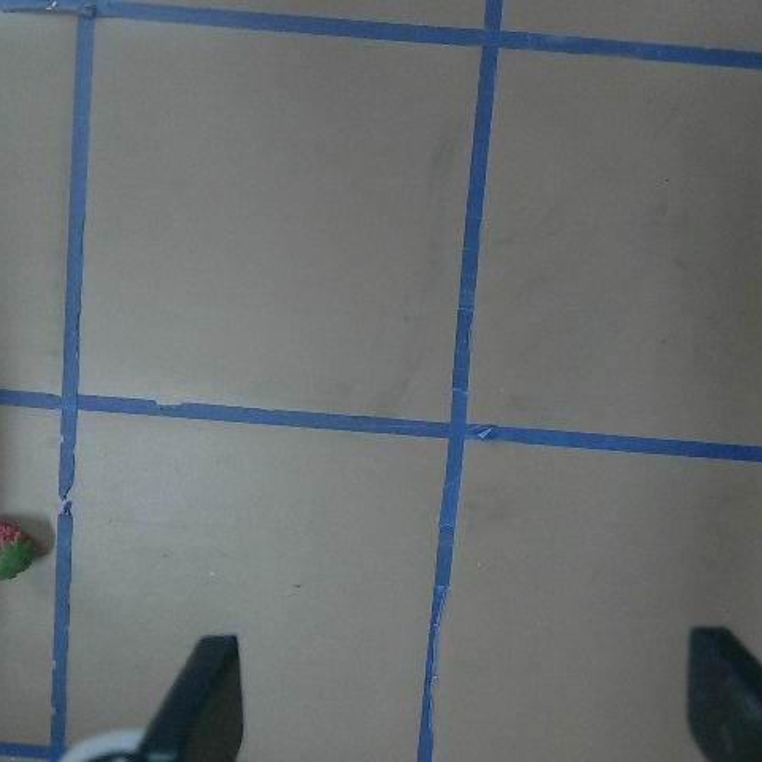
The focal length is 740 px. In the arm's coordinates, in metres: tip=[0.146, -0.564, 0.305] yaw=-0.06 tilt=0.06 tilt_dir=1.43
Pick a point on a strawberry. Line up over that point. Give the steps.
Strawberry: at (8, 548)
Where the gripper would land: (426, 454)
Error right in the picture ≈ -0.256 m
Error up in the picture ≈ -0.048 m
Picture right, in the arm's axes = (cos(yaw), sin(yaw)) = (cos(-0.06), sin(-0.06)) = (0.998, -0.060)
Picture up, in the arm's axes = (-sin(yaw), cos(yaw)) = (0.060, 0.998)
Move = error right × picture right + error up × picture up = -0.256 × (0.998, -0.060) + (-0.048) × (0.060, 0.998) = (-0.258, -0.033) m
New position = tip + move = (0.146, -0.564) + (-0.258, -0.033) = (-0.112, -0.597) m
Length of the move = √((-0.258)² + (-0.033)²) = 0.260 m
Already lined up (within 0.02 m)? 0.260 ≥ 0.02, so no
